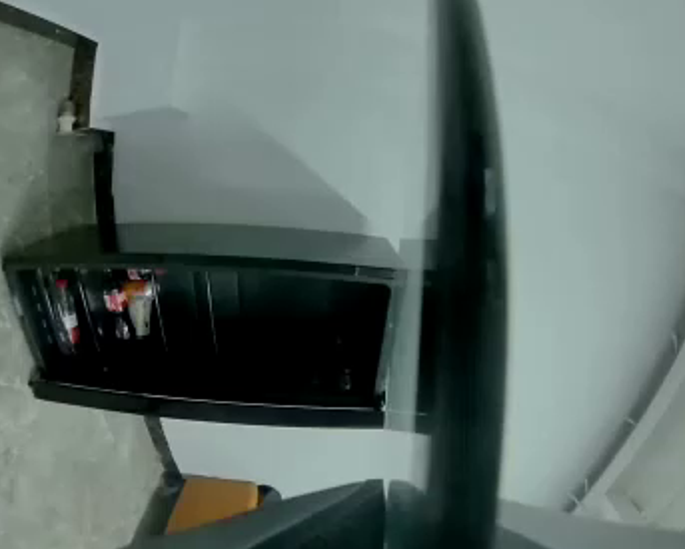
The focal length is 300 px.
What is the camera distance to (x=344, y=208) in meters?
0.93

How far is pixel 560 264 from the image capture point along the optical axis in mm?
956

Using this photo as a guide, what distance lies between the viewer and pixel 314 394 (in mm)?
713

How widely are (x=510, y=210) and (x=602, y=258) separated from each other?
0.48 m

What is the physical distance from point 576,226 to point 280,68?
1087 mm

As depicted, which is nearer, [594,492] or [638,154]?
[638,154]

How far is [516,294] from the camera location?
995mm

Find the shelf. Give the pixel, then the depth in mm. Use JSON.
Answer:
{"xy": [276, 336], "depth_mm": 941}

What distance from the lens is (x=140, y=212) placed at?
0.94 meters

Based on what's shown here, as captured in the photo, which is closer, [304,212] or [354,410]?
[354,410]

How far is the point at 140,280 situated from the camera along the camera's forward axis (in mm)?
782

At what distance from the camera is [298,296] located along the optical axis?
90.4cm

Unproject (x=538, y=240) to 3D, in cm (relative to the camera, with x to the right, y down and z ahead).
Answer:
(67.4, -14.5, 93.7)

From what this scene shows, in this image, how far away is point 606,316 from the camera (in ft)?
3.29

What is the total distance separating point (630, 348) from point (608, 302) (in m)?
0.35

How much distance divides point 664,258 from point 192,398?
184.7cm

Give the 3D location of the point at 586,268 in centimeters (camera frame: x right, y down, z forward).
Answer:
(92.9, -6.4, 95.5)
